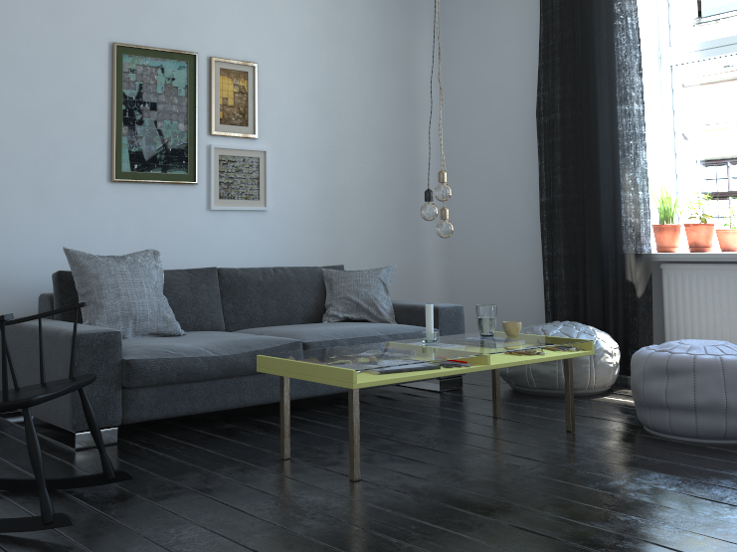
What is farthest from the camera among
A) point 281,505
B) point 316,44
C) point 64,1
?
point 316,44

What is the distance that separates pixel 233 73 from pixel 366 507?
3.38 meters

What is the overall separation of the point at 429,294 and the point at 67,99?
3053 millimetres

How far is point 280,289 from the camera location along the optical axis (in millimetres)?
5228

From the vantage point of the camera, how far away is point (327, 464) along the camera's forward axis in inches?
135

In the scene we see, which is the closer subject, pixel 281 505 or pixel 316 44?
pixel 281 505

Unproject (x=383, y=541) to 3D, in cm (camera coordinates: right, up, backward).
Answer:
(4, -74, -257)

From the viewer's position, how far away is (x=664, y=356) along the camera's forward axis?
153 inches

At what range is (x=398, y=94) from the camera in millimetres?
6405

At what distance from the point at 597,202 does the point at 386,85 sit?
1773mm

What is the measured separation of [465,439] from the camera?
153 inches

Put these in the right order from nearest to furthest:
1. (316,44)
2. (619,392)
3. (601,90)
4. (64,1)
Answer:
(64,1) → (619,392) → (601,90) → (316,44)

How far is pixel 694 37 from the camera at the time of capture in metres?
5.67

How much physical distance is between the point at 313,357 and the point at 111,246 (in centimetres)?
403

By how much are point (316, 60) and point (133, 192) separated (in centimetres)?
166

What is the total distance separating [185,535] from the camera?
2.62m

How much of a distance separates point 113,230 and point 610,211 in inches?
118

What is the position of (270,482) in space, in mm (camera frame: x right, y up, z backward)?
(-349, -722, -3184)

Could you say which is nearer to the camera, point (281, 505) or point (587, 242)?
point (281, 505)

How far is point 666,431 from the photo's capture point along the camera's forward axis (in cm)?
389

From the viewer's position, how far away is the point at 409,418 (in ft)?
14.3

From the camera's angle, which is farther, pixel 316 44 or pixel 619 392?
pixel 316 44

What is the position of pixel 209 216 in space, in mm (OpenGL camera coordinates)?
(-984, 368, -5378)
